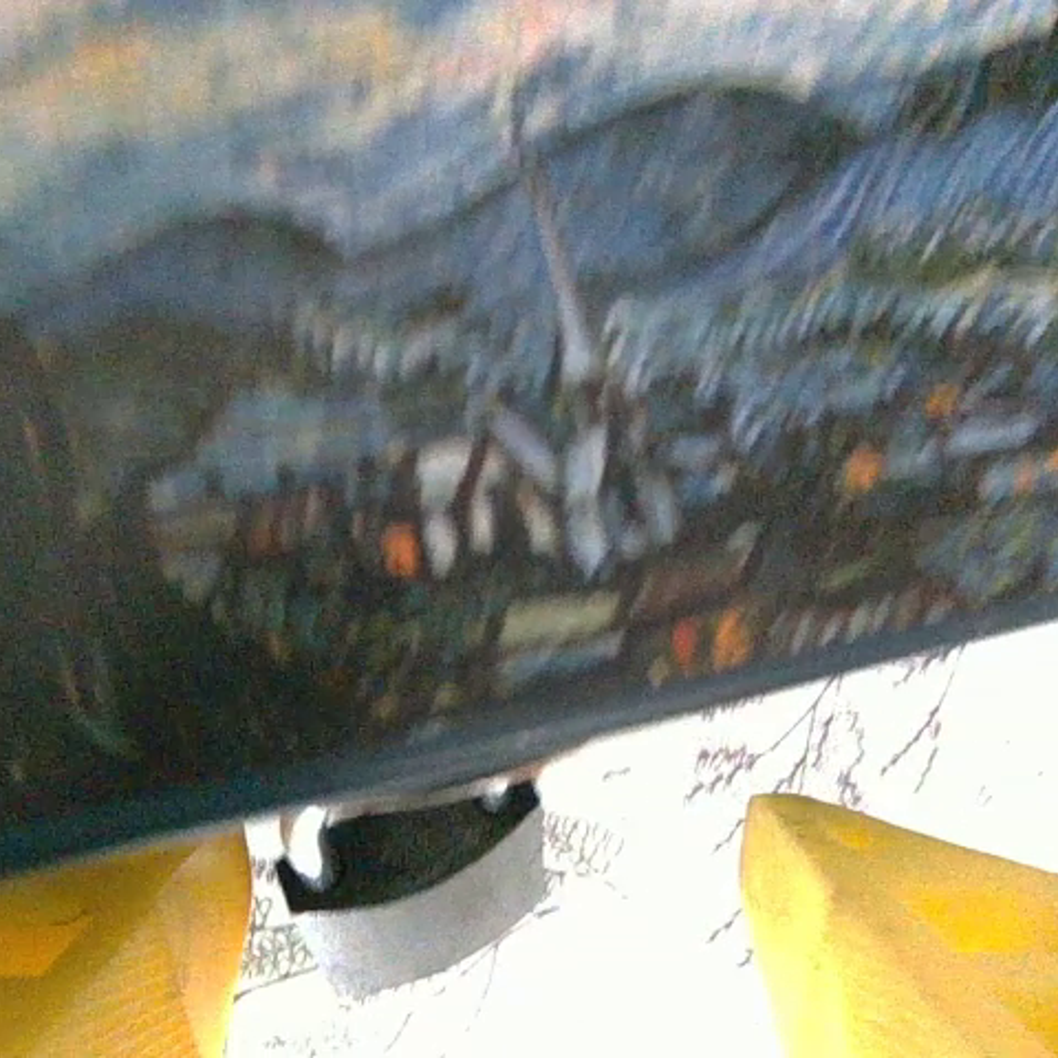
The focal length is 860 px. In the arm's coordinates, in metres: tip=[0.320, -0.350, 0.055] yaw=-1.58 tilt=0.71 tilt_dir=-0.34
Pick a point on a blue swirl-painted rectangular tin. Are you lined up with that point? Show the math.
Blue swirl-painted rectangular tin: at (605, 331)
Spot straight below the gripper: (495, 844)
Error right in the picture ≈ -0.002 m
Error up in the picture ≈ 0.040 m
Picture right, in the arm's axes = (cos(yaw), sin(yaw)) = (cos(-1.58), sin(-1.58)) = (-0.009, -1.000)
Picture up, in the arm's axes = (-sin(yaw), cos(yaw)) = (1.000, -0.009)
Move = error right × picture right + error up × picture up = -0.002 × (-0.009, -1.000) + 0.040 × (1.000, -0.009) = (0.040, 0.002) m
Goal = tip + move = (0.320, -0.350) + (0.040, 0.002) = (0.360, -0.348) m
Length of the move = √(0.040² + 0.002²) = 0.040 m
Lined up (within 0.02 m)? 0.040 ≥ 0.02, so no
